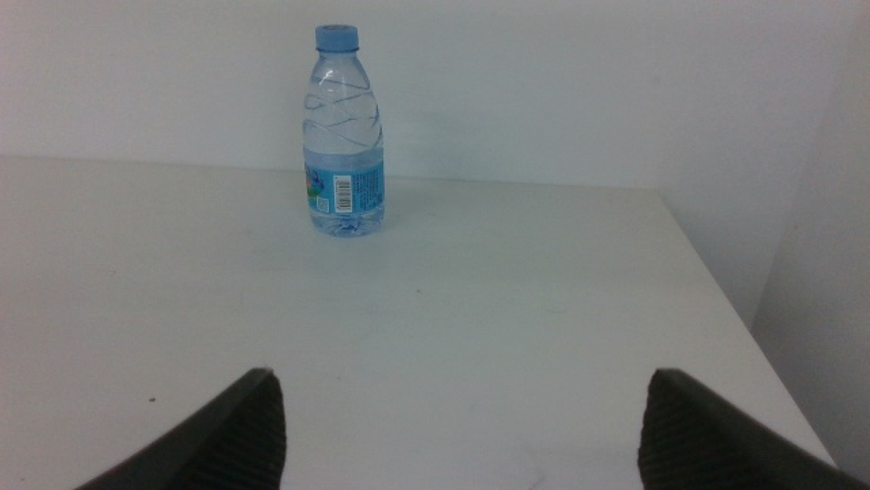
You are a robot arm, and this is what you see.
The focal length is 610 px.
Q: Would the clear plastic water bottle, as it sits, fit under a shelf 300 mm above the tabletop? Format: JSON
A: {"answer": true}
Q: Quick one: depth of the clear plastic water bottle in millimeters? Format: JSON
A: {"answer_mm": 481}
